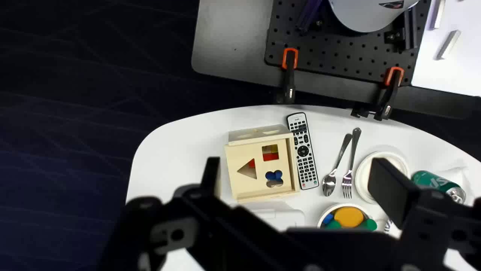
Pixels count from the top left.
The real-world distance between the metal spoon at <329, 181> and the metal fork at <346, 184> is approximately 2.1 in.
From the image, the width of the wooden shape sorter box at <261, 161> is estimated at 6.4 in.
